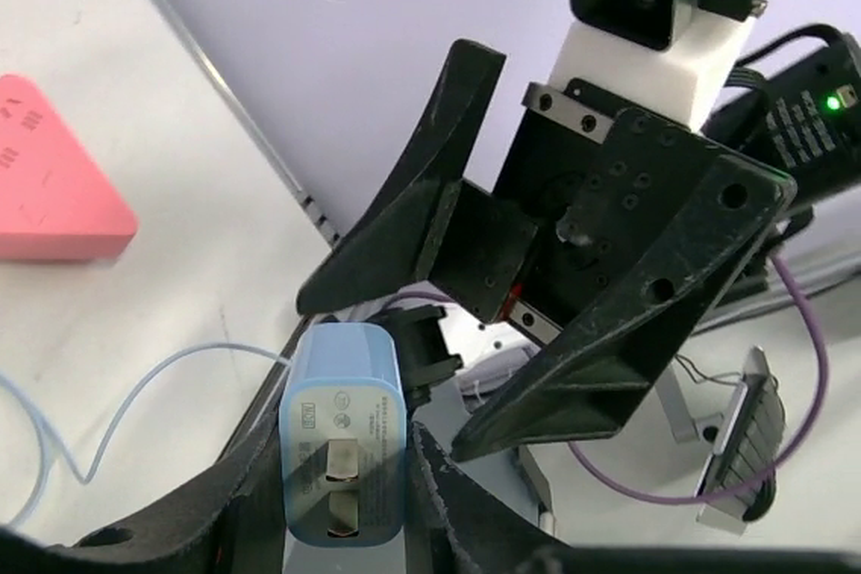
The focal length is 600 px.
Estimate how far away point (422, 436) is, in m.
0.13
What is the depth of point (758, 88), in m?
0.23
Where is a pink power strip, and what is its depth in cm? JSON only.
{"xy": [14, 190], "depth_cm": 36.4}
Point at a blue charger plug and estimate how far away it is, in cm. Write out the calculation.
Pixel: (343, 408)
Opposite edges: (281, 434), (405, 434)
Size in the image = 405 - 281 = 124 px
Physical size ~ 2.7 cm
Distance = focal length * physical size / size in the image = 600 * 2.7 / 124 = 13.1 cm
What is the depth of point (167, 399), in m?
0.45
